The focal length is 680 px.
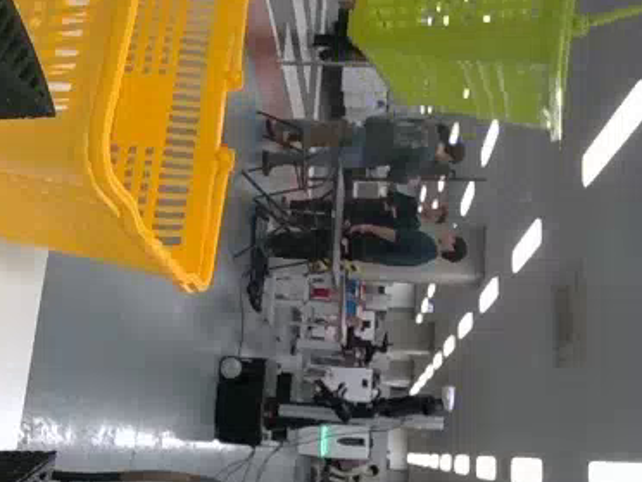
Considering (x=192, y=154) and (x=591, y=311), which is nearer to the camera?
(x=192, y=154)

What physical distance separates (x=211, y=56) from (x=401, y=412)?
13.717ft

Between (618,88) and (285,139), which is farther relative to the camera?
(285,139)

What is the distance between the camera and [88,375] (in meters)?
2.485

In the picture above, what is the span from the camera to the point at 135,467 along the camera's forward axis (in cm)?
300.8

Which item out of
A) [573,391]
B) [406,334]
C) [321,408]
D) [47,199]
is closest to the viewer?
[47,199]

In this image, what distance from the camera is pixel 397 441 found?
7.755 meters

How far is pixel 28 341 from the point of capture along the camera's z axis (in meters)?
0.665

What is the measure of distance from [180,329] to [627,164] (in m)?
3.180

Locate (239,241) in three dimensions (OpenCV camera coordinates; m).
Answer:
(-0.616, 0.004, 5.087)

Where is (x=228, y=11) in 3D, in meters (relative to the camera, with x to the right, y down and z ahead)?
(-0.091, -0.226, 0.678)

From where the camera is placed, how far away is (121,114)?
642mm

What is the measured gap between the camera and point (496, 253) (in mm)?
7532

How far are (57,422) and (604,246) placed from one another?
4044mm

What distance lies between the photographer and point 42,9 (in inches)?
16.34

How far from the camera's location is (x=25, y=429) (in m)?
2.018

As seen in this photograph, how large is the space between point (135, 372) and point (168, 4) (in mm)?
2555

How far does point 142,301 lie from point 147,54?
8.325 feet

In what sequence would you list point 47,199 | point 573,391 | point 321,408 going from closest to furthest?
point 47,199 → point 321,408 → point 573,391

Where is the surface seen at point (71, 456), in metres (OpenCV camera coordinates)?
(-0.893, 0.774, 2.351)

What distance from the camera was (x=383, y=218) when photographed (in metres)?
5.969

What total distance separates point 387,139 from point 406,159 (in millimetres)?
217

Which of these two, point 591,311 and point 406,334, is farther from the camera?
point 406,334
